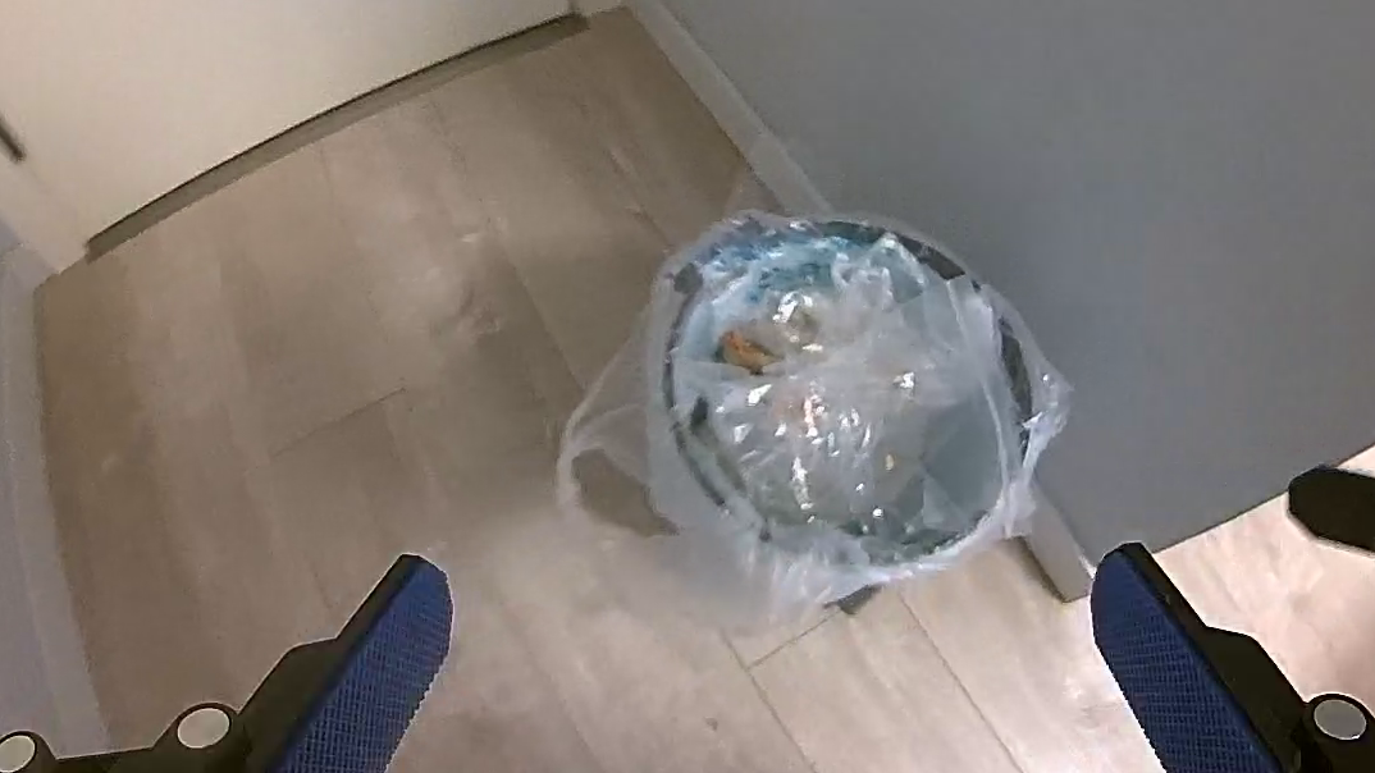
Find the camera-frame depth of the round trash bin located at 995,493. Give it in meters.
0.436 meters
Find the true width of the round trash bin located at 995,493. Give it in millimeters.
256 millimeters
